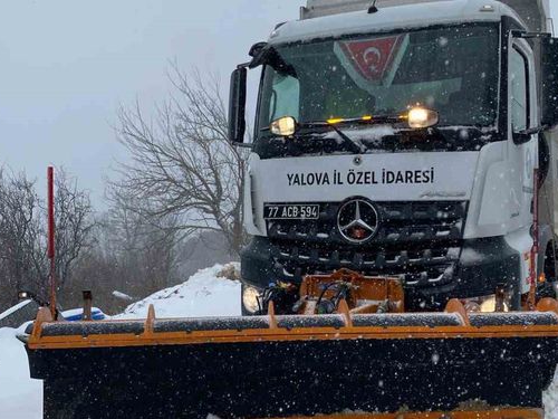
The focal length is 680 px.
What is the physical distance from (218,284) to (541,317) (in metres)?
13.4

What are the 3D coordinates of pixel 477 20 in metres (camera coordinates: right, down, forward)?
(1.34, -1.28, 4.58)

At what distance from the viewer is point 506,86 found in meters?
4.44

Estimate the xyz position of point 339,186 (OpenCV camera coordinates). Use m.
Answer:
(0.40, -0.15, 4.46)

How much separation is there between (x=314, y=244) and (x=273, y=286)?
39 cm

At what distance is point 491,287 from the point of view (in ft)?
13.6

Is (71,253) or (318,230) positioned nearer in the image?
(318,230)

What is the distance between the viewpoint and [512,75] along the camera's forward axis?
4.59 metres

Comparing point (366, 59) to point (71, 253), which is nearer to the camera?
point (366, 59)

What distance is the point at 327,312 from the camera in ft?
13.2

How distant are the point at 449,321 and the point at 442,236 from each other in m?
1.14

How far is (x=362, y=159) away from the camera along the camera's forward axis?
442 centimetres

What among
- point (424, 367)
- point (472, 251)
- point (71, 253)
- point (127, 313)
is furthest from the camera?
point (71, 253)

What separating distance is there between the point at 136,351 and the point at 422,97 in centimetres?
254

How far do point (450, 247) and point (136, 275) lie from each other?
29339 millimetres

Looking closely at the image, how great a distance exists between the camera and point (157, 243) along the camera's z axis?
25.8 metres

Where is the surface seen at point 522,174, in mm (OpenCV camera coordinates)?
(1708, -242, 4720)

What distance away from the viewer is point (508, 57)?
450 cm

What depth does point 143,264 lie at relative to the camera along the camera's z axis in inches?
1288

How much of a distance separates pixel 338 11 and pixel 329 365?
3891mm

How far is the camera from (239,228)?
23834 mm

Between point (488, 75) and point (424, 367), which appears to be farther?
point (488, 75)

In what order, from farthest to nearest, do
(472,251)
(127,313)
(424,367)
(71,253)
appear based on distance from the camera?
(71,253) → (127,313) → (472,251) → (424,367)
